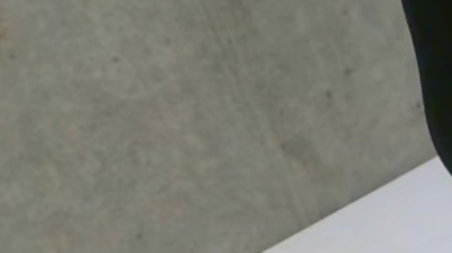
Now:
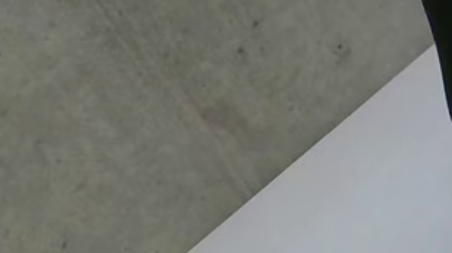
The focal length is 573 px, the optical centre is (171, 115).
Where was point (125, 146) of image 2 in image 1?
[209, 161]
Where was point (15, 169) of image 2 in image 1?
[110, 164]
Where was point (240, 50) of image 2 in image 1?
[328, 93]
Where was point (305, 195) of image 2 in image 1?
[363, 243]
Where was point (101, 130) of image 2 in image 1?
[190, 143]
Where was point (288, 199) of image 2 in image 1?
[345, 242]
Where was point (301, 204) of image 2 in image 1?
[358, 251]
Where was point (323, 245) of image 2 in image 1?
out of view
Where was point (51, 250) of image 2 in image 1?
[127, 239]
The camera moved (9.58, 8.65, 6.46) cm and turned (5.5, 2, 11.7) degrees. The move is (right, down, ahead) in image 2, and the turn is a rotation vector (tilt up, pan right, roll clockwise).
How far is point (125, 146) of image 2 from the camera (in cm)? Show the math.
Same point in image 1: (209, 161)
Lens distortion: small
Corrected for the turn = (209, 161) rotated by (-5.5, -2, -11.7) degrees = (204, 210)
Parallax in x = 204 − 125 = 79 px
Pixels from centre = 204 − 171 = 33 px
Depth = (focal length × move right − pixels from centre × move ahead) / parallax = (573 × 9.58 − 33 × 6.46) / 79 = (5489.34 − 213.18) / 79 = 5276.16 / 79 = 66.8 cm
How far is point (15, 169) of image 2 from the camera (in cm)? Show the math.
Same point in image 1: (110, 164)
Lens distortion: small
Corrected for the turn = (110, 164) rotated by (-5.5, -2, -11.7) degrees = (106, 234)
Parallax in x = 106 − 15 = 91 px
Pixels from centre = 106 − 171 = -65 px
Depth = (focal length × move right − pixels from centre × move ahead) / parallax = (573 × 9.58 − (-65) × 6.46) / 91 = (5489.34 − (-419.9)) / 91 = 5909.24 / 91 = 64.9 cm
